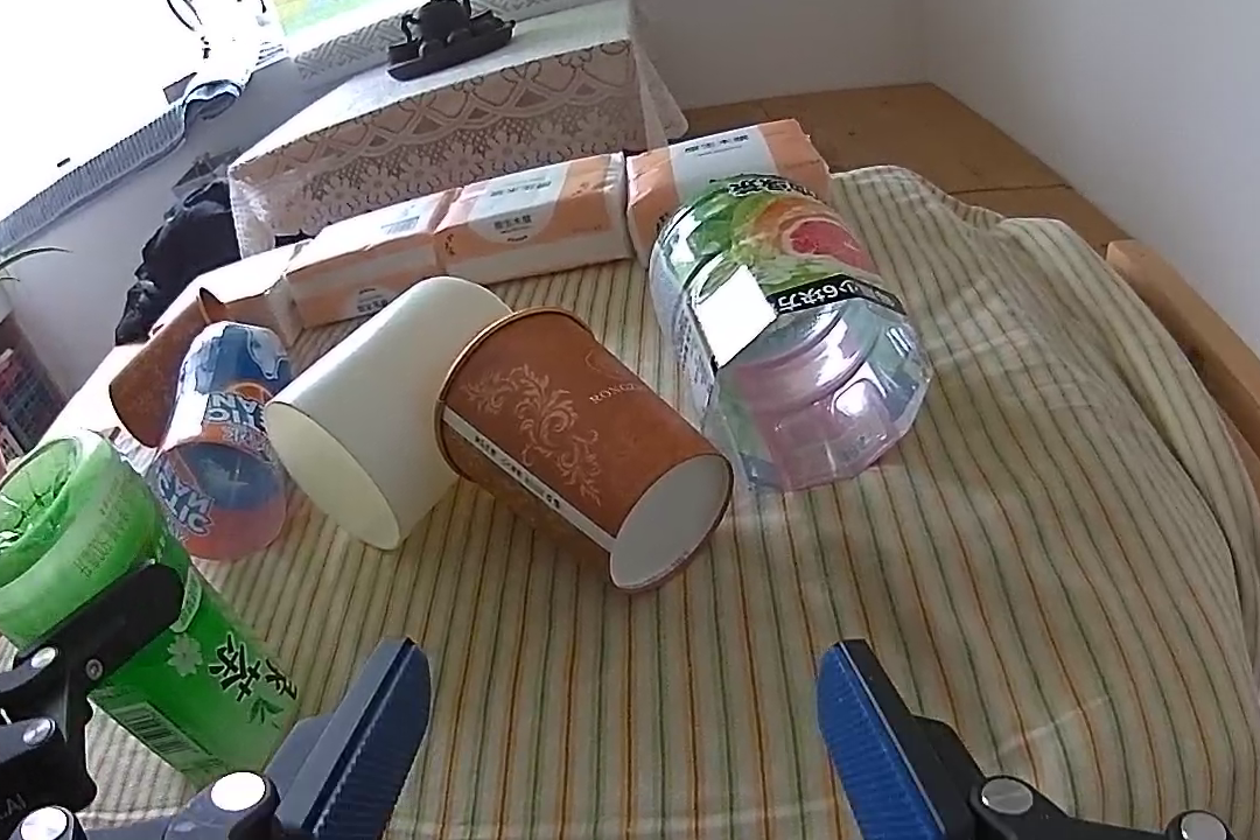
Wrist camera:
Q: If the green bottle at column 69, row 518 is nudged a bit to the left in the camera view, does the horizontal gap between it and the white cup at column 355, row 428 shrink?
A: no
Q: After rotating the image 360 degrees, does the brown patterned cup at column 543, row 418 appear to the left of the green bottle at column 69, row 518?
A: no
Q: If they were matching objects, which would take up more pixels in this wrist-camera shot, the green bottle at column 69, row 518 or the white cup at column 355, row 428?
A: the green bottle
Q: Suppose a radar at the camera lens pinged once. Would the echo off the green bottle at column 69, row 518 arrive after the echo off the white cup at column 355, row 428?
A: no
